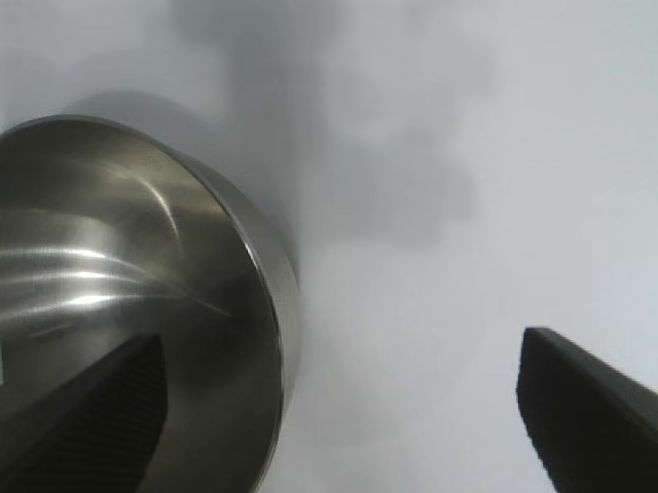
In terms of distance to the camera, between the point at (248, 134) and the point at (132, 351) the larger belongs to the point at (248, 134).
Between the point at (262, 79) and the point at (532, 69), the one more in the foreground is the point at (532, 69).
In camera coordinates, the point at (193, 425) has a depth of 0.316m.
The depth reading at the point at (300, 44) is 0.311m.
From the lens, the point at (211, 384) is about 0.327m away.
